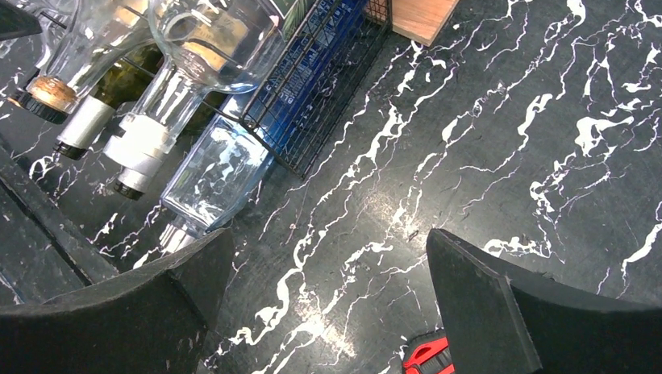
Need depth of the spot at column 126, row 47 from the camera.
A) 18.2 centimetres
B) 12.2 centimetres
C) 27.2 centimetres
C)
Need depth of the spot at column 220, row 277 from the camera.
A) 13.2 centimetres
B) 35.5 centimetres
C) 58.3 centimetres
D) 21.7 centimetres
A)
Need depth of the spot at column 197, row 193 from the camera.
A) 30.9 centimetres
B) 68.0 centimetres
A)
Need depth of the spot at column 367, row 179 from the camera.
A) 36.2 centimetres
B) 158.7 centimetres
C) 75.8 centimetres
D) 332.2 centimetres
A)
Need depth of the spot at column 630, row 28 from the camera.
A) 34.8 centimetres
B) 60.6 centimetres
A)
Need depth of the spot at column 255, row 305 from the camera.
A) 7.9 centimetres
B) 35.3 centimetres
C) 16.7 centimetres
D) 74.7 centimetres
B)
